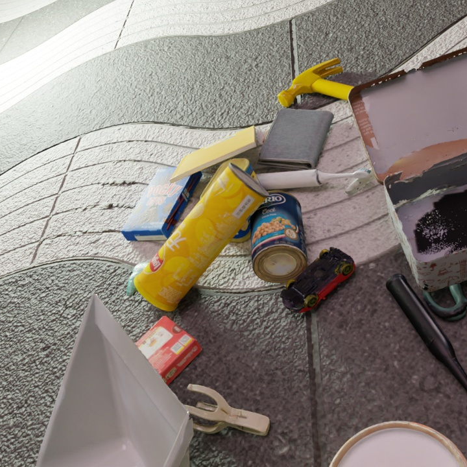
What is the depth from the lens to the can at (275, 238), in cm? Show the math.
Edges: (272, 192), (282, 285)
Physical size across the view ≈ 12.8 cm
Size in pixels = √((282 − 272)² + (285 − 192)²) = 94 px
Focal length ≈ 600 px
Depth = focal length × physical size / size in pixels = 600 × 12.8 / 94 = 81.7 cm
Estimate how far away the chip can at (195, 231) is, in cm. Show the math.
Edges: (250, 175), (148, 301)
Physical size across the view ≈ 22.1 cm
Size in pixels = √((250 − 148)² + (301 − 175)²) = 162 px
Depth = focal length × physical size / size in pixels = 600 × 22.1 / 162 = 81.9 cm
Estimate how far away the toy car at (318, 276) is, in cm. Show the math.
Edges: (288, 309), (346, 253)
Physical size across the view ≈ 10.3 cm
Size in pixels = √((346 − 288)² + (309 − 253)²) = 81 px
Depth = focal length × physical size / size in pixels = 600 × 10.3 / 81 = 76.3 cm
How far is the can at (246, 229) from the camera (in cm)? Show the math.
Edges: (239, 158), (231, 242)
Physical size across the view ≈ 12.8 cm
Size in pixels = √((239 − 231)² + (242 − 158)²) = 84 px
Depth = focal length × physical size / size in pixels = 600 × 12.8 / 84 = 91.4 cm
